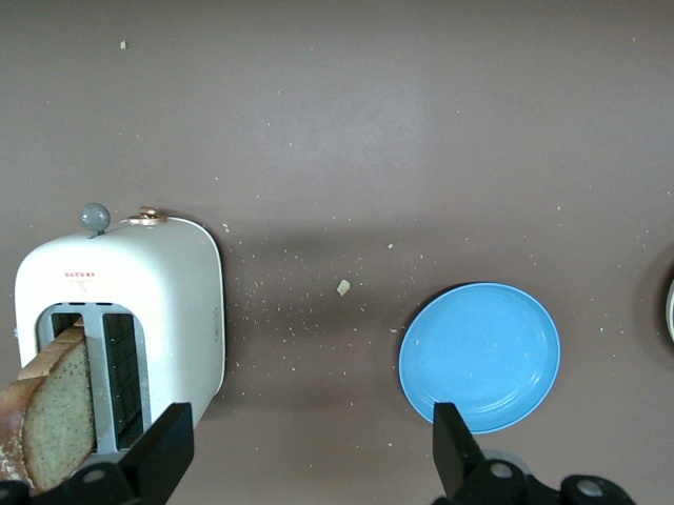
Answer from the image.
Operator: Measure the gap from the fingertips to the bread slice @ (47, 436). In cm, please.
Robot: The fingertips are 25.4 cm from the bread slice @ (47, 436).
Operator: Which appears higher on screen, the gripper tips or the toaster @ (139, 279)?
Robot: In the 2D image, the toaster @ (139, 279) appears higher than the gripper tips.
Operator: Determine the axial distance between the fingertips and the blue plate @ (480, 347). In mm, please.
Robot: About 339 mm along the axis.
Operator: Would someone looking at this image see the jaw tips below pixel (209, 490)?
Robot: Nope.
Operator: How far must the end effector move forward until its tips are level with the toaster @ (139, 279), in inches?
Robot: Approx. 6.4 in.
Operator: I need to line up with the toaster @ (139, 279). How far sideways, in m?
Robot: Should be 0.150 m left.
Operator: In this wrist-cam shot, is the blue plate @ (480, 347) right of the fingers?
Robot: yep
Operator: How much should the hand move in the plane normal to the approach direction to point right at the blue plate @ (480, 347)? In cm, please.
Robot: The alignment correction needed for the blue plate @ (480, 347) in the gripper frame is 18.5 cm right and 8.1 cm down.
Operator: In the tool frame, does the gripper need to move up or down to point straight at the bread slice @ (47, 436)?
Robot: To aim directly at the bread slice @ (47, 436), the end effector must shift, in its own frame, down.
